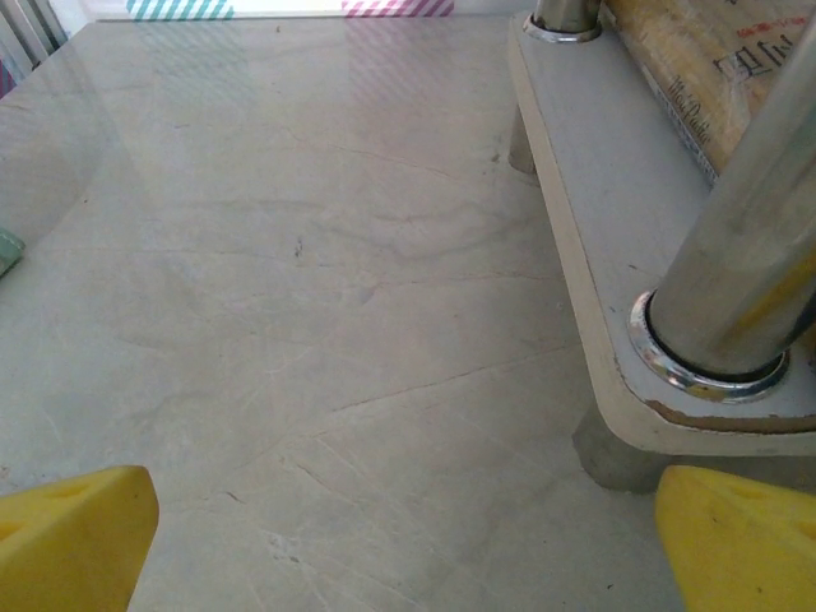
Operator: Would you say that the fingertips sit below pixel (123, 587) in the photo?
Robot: no
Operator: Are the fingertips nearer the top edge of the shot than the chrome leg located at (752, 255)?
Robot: no
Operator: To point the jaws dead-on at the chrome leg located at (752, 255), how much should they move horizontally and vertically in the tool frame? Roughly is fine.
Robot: right 2 inches / up 2 inches
